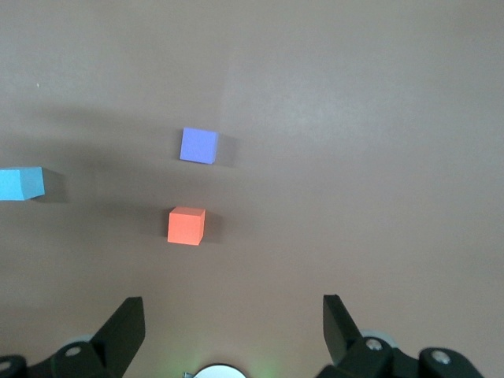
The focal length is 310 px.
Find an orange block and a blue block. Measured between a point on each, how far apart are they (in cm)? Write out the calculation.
Orange block: pixel (186, 224), depth ≈ 59.4 cm
Blue block: pixel (21, 184), depth ≈ 56.6 cm
Offset across the image ≈ 31.3 cm
Depth offset = 59.4 - 56.6 = 2.8 cm
Distance = √(offset across the image² + depth offset²) = √(31.3² + 2.8²) = 31.4 cm
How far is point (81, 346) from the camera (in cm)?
10.7
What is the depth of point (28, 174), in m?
0.590
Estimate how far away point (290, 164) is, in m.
0.635
